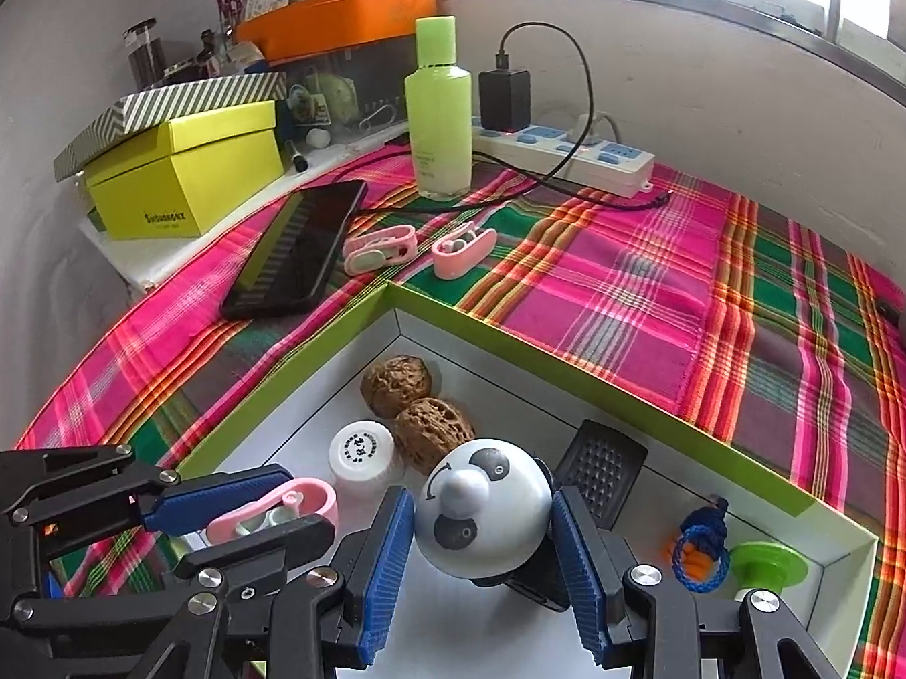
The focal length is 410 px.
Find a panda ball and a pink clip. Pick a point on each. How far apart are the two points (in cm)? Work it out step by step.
Panda ball: at (482, 508), depth: about 11.2 cm
Pink clip: at (389, 246), depth: about 24.0 cm
Difference in the image plane: about 13.6 cm
Depth difference = 24.0 - 11.2 = 12.8 cm
Straight-line distance = sqrt(difference in the image plane^2 + depth difference^2) = sqrt(13.6^2 + 12.8^2) = 18.7 cm
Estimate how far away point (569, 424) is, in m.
0.17
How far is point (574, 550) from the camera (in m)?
0.09
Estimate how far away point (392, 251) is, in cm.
24.7
